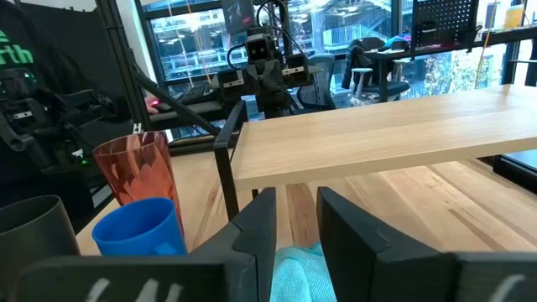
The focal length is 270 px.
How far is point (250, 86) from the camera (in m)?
0.574
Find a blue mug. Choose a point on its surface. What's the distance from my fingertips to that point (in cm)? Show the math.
Where the fingertips would meet: pixel (300, 198), depth ≈ 10.9 cm
Blue mug: pixel (152, 237), depth ≈ 27.8 cm
Ahead = object depth - fingertip depth = 27.8 - 10.9 = 16.9 cm
Right of the fingertips ≈ -13.5 cm
Down from the fingertips ≈ 7.0 cm
Distance = √(ahead² + right² + down²) = √(16.9² + (-13.5)² + 7.0²) = 22.7 cm
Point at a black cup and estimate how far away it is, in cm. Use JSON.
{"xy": [38, 238], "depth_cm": 25.1}
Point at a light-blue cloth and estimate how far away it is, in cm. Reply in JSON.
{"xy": [300, 277], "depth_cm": 25.1}
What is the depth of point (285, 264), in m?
0.264
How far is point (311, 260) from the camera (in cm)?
29.6
